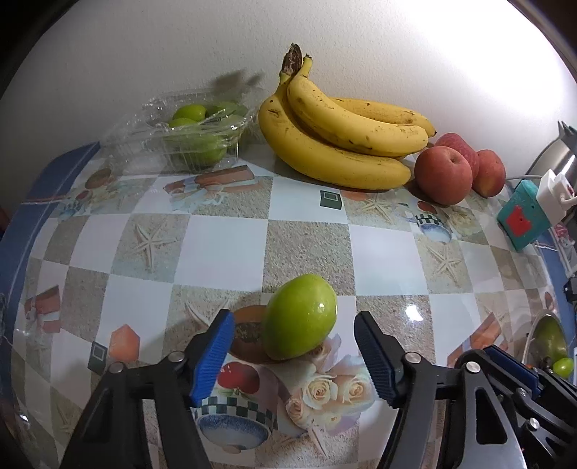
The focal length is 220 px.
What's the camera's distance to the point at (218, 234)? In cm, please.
17.0 cm
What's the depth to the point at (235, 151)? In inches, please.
8.9 in
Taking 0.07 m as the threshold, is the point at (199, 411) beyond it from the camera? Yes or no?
Yes
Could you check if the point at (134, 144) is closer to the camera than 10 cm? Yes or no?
No
